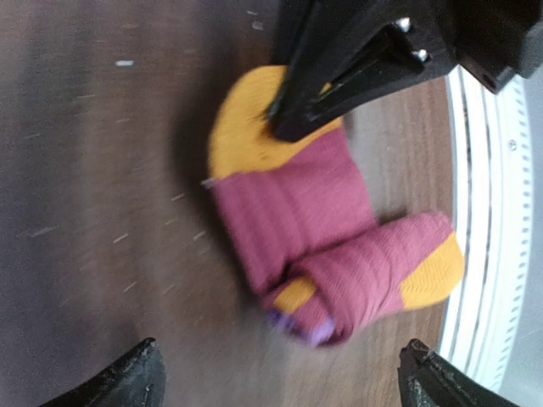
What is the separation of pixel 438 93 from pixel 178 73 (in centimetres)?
16.3

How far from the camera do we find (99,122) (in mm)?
110

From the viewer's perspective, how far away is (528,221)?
0.652ft

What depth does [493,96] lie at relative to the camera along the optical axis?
0.593 feet

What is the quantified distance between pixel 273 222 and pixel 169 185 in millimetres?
50

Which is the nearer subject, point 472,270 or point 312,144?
point 312,144

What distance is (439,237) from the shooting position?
0.133 metres

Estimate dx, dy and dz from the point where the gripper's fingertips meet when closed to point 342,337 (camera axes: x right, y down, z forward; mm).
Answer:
(26, 1, 20)

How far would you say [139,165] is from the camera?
11.7 cm

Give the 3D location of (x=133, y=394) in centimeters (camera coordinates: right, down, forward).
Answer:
(-4.9, 6.2, 7.5)

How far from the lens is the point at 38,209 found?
0.103m

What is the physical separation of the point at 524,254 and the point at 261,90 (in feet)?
0.900

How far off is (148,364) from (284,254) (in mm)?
71

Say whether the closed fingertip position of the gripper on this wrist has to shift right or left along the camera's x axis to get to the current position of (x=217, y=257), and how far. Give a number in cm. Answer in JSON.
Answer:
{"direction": "left", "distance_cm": 2.9}

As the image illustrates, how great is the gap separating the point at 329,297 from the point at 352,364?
2.93 inches

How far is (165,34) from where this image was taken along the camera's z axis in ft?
0.379

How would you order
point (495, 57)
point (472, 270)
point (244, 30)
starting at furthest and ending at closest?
point (472, 270) > point (244, 30) > point (495, 57)

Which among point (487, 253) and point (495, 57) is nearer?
point (495, 57)

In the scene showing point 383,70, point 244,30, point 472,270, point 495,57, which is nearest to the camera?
point 495,57

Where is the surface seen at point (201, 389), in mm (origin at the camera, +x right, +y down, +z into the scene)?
(-41, 94, 128)

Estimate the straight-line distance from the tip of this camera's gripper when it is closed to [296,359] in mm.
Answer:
57

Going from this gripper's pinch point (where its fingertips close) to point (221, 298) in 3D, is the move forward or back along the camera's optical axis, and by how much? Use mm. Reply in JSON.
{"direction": "forward", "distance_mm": 37}

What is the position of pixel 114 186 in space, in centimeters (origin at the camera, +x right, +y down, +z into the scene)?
(-7.4, -1.2, 11.4)

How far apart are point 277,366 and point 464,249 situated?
14.9 centimetres

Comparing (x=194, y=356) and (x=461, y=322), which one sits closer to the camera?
(x=194, y=356)

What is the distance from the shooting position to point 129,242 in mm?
117

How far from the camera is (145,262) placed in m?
0.119
